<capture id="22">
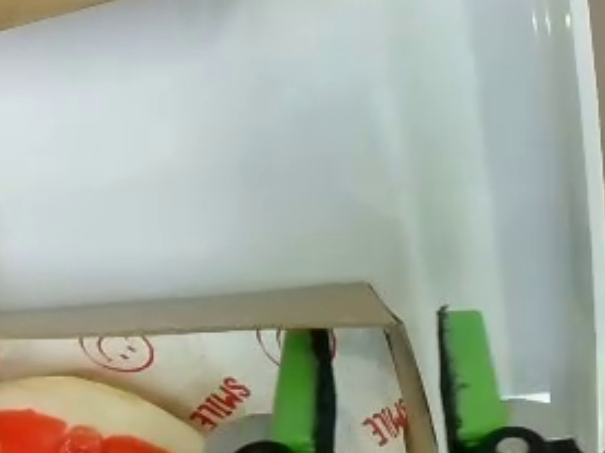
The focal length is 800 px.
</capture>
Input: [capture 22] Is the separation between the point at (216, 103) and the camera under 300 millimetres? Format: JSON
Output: {"estimate": true}
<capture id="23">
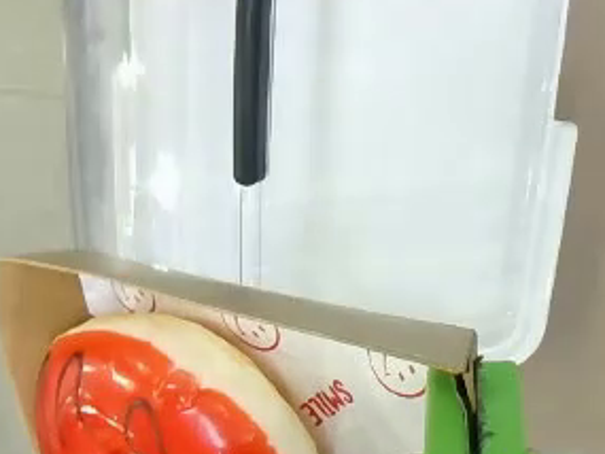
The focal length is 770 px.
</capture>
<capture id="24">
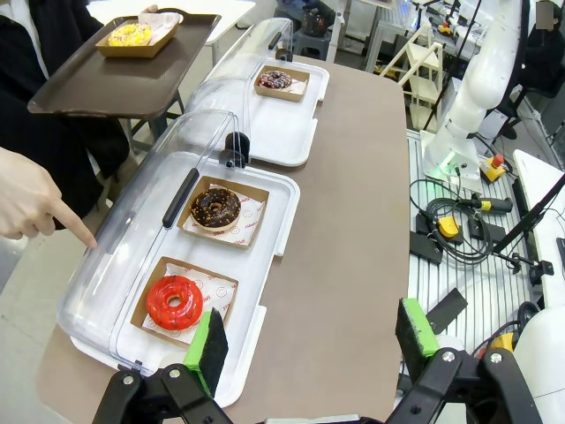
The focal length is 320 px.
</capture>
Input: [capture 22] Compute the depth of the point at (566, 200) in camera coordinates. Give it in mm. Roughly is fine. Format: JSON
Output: {"estimate_mm": 153}
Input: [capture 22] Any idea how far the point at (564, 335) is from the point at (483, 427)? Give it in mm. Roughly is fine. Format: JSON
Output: {"estimate_mm": 56}
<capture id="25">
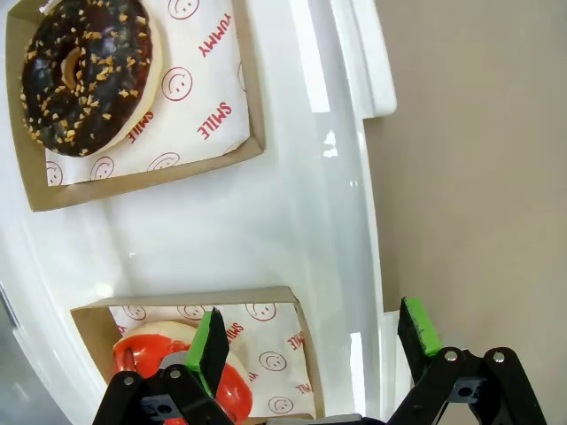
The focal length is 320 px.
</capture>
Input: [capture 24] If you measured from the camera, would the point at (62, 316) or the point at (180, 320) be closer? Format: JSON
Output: {"estimate": "point at (62, 316)"}
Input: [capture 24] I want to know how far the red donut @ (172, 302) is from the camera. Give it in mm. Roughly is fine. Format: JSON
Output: {"estimate_mm": 487}
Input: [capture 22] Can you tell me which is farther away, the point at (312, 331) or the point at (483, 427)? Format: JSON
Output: {"estimate": "point at (312, 331)"}
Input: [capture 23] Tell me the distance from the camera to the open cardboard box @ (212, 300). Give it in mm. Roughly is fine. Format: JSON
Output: {"estimate_mm": 192}
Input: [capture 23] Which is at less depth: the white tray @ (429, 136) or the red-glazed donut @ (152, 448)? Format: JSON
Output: {"estimate": "red-glazed donut"}
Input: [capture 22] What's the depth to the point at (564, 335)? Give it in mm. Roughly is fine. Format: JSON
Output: {"estimate_mm": 166}
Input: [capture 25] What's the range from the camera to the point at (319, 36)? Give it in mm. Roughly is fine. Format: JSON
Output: {"estimate_mm": 136}
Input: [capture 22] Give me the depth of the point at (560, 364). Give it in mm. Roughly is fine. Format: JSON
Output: {"estimate_mm": 170}
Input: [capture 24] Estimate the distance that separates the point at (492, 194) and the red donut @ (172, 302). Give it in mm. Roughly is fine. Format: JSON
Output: {"estimate_mm": 1033}
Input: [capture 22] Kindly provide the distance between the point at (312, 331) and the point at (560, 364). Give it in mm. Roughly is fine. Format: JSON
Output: {"estimate_mm": 59}
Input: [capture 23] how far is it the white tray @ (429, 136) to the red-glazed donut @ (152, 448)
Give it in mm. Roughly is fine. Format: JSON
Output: {"estimate_mm": 335}
